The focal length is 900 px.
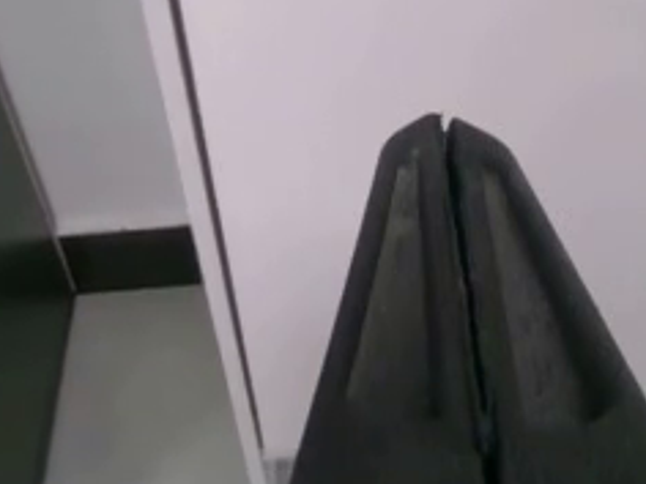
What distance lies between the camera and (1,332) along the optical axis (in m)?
0.630

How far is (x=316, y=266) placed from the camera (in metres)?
0.417

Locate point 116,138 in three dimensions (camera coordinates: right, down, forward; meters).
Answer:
(-0.160, -0.081, 0.700)

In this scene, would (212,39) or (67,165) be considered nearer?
(212,39)

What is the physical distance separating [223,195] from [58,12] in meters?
0.307

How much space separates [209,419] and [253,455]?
188 mm

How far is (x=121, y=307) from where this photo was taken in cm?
79.2

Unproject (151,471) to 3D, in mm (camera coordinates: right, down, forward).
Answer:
(-128, 172, 691)

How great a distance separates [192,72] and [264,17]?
38 mm

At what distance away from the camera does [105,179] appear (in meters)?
0.730

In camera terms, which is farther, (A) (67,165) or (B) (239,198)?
(A) (67,165)

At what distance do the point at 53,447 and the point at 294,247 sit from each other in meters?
0.393

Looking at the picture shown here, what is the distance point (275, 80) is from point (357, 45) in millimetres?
35

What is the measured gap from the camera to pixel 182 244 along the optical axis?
77.7 cm

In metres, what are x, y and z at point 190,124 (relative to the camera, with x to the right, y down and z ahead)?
(-0.052, -0.047, 0.355)

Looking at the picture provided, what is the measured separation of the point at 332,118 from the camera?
1.163ft

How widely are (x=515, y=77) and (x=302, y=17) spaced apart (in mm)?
88

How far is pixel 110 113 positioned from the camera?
2.236ft

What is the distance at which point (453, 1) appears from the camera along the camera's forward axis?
1.043 ft

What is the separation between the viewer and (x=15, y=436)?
645 mm
